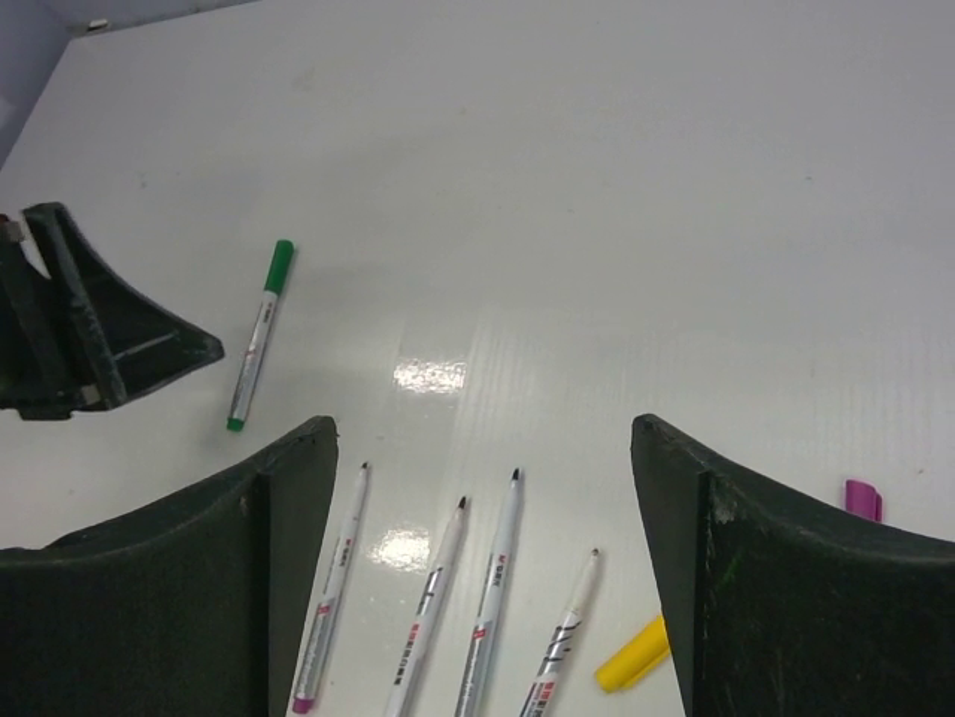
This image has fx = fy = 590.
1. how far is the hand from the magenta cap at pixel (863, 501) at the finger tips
roughly 19.6 centimetres
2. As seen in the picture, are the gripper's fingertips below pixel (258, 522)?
no
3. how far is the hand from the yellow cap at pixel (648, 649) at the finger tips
roughly 16.8 centimetres
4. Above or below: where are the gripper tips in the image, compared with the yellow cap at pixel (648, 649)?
above
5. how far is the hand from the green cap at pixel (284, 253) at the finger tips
roughly 32.2 centimetres
